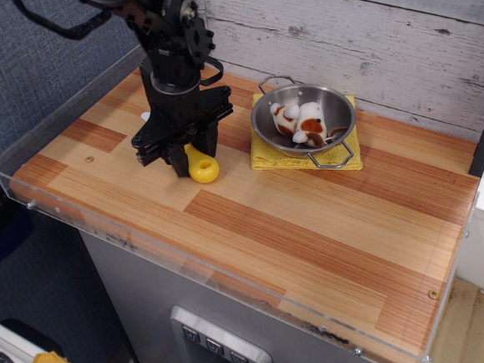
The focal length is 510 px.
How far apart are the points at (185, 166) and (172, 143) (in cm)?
3.4
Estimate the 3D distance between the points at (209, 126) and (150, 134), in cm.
5.6
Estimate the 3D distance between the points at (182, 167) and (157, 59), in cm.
11.5
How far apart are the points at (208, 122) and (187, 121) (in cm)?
2.7
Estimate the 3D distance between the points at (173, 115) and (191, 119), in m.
0.020
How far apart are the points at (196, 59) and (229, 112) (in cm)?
10.1
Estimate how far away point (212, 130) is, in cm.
46.2
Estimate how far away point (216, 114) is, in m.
0.469
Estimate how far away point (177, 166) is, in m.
0.460
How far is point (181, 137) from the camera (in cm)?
45.4
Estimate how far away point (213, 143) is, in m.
0.477
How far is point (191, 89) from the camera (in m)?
0.401
